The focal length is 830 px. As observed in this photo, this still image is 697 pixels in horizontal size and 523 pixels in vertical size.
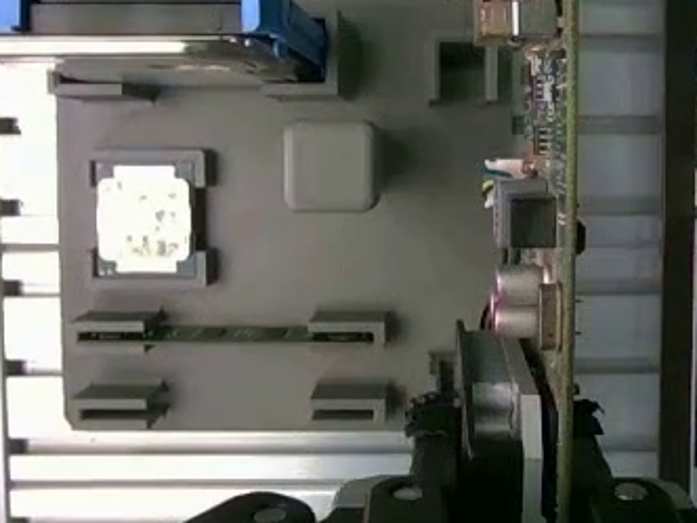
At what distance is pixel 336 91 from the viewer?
356mm

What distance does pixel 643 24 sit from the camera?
375 millimetres

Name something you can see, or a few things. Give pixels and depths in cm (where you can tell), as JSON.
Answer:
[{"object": "hard drive", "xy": [103, 19], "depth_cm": 25.2}, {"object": "grey holder", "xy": [397, 305], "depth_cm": 40.7}, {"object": "gpu", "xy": [557, 145]}, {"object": "processor chip", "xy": [148, 215], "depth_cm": 39.8}]

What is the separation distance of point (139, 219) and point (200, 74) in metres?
0.077

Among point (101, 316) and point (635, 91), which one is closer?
point (635, 91)

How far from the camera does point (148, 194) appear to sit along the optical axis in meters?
0.396

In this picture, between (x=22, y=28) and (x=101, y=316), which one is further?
(x=101, y=316)

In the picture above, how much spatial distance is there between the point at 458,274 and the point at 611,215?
8.0cm

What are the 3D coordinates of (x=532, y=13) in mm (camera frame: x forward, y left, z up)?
(122, -28, 38)

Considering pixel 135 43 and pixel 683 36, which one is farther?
pixel 683 36

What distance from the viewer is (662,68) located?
0.374 meters

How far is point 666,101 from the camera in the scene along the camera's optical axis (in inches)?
14.44

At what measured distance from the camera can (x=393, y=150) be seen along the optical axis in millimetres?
396

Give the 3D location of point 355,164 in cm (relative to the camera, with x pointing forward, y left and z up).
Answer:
(25.8, -0.3, 3.0)

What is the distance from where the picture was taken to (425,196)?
39.7 centimetres

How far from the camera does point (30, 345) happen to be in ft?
1.436

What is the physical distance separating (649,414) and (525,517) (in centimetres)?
30.4

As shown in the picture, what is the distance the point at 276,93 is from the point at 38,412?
20.8 cm
